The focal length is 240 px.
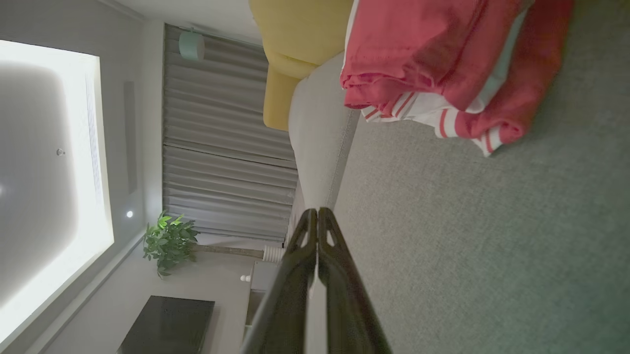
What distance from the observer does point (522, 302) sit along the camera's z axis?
0.110 m

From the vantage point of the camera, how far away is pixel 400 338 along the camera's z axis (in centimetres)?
18.3

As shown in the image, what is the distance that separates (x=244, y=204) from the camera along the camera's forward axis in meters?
3.990

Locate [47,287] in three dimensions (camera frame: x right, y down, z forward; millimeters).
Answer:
(-2543, 859, 2164)

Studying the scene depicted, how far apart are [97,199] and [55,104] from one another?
1.103m

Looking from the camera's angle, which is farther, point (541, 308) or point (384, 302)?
point (384, 302)

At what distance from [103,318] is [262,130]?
9.491ft

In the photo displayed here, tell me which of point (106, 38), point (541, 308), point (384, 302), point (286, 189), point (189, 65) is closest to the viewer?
point (541, 308)

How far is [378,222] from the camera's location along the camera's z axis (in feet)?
0.787

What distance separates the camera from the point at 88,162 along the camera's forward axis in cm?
247.2

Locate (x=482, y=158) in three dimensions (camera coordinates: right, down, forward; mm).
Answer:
(98, -23, 141)

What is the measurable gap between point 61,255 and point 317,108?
3049 mm

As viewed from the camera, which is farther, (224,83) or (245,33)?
(224,83)

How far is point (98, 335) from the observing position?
2.250 meters

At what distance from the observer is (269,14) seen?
0.700m

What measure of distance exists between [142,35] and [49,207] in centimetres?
227.7

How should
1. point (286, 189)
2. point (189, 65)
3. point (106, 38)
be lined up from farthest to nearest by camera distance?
point (286, 189), point (189, 65), point (106, 38)

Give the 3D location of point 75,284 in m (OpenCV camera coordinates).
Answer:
(-2.589, 0.945, 2.504)

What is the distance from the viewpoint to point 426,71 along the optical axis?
11.6 centimetres

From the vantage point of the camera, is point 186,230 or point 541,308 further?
point 186,230

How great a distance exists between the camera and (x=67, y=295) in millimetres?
2403

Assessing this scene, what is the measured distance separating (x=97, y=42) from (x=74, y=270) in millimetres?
2372

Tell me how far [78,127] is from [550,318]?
3.322m
